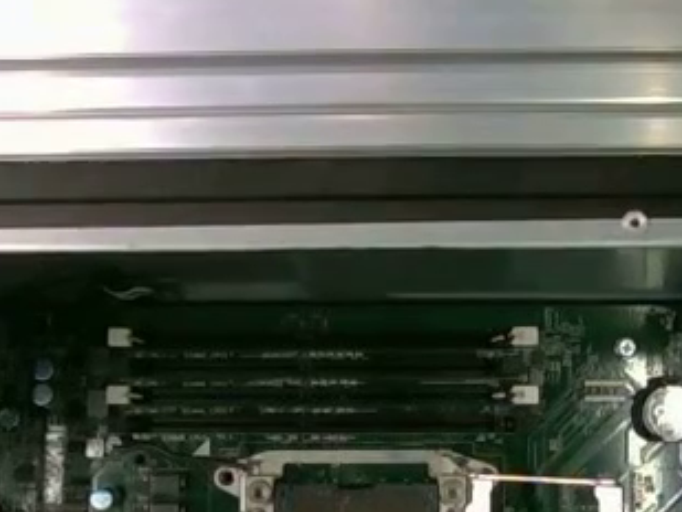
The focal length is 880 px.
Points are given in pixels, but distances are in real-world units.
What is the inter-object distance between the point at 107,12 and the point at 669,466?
28.4 centimetres

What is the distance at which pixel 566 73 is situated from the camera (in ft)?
1.18

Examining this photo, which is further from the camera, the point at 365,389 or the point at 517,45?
the point at 517,45

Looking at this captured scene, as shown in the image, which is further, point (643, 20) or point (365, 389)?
point (643, 20)

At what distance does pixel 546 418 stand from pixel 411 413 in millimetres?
49

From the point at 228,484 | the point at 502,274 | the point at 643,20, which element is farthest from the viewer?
the point at 643,20

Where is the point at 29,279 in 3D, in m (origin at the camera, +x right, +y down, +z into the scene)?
(-0.101, 0.008, 0.284)

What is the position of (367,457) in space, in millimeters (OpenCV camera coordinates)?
(10, 73, 311)

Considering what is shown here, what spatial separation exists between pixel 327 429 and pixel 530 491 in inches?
3.03

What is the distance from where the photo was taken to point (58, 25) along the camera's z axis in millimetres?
369

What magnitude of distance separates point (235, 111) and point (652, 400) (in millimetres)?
196

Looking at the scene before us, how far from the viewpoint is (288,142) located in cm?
35.7

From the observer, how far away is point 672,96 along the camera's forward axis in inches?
13.99

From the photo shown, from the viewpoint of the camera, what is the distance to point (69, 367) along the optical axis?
32.2 centimetres

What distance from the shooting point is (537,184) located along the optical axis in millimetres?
176

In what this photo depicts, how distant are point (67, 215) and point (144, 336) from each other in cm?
14.8

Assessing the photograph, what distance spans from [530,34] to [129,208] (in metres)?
0.23

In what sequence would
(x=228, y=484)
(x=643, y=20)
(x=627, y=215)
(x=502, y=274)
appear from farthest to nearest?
1. (x=643, y=20)
2. (x=228, y=484)
3. (x=502, y=274)
4. (x=627, y=215)

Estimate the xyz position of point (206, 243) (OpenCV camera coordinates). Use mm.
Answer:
(-27, -2, 177)

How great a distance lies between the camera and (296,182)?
0.18 metres

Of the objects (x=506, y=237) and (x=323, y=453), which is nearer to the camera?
(x=506, y=237)

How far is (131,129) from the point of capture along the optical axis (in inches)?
14.19

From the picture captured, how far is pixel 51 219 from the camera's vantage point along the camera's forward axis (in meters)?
0.18
